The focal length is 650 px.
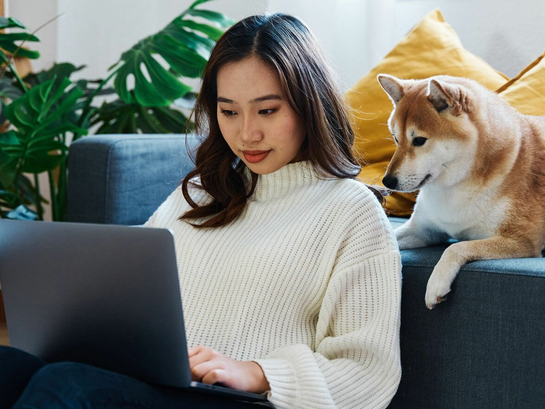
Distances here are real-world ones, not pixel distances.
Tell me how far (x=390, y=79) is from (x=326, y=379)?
0.58 meters

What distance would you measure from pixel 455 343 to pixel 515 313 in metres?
0.12

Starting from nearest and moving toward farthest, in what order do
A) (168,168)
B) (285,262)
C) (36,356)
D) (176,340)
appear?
(176,340), (36,356), (285,262), (168,168)

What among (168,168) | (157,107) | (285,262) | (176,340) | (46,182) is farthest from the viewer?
(46,182)

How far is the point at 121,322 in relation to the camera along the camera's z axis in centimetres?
77

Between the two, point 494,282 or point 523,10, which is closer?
point 494,282

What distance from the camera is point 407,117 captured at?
1.17m

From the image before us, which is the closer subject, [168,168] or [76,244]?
[76,244]

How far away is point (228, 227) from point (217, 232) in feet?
0.08

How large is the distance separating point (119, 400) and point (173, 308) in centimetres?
13

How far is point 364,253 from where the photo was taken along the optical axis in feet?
3.37

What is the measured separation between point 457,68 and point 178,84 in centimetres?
85

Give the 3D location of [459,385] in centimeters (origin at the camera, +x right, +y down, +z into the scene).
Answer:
(30, 29, 104)

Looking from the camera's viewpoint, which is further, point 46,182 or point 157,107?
point 46,182

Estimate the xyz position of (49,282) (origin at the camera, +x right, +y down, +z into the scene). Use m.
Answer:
(-0.28, 0.10, 0.81)

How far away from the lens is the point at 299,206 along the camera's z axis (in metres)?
1.15

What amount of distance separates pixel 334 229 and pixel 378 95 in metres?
0.86

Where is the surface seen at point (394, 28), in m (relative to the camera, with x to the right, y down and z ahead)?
(0.46, -0.66, 2.44)

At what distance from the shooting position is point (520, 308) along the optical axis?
96cm

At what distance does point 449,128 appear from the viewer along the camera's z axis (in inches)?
44.4

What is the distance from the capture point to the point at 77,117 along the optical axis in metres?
2.38

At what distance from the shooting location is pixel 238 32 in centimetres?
119

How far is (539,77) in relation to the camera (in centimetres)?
159
